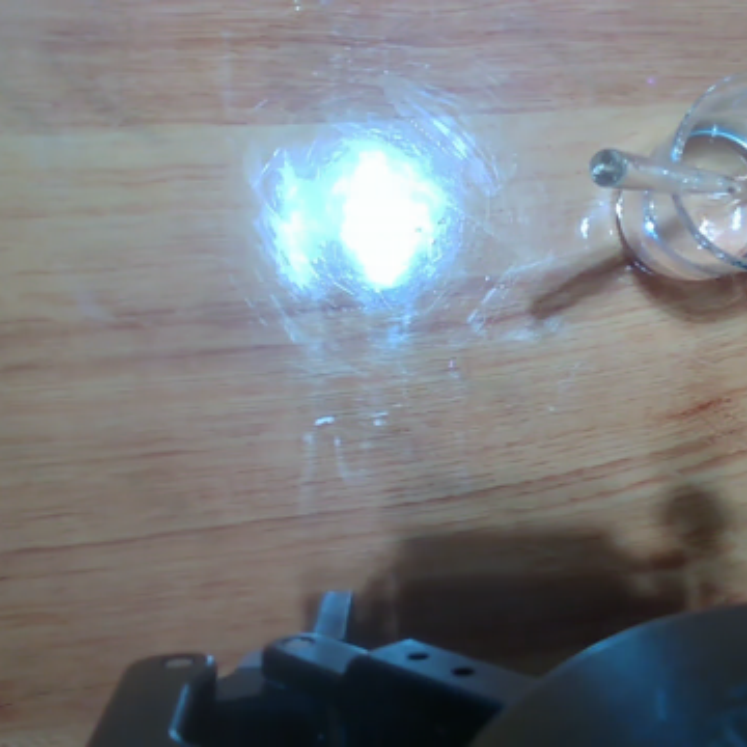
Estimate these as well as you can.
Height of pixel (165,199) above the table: 0 cm
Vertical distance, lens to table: 43 cm
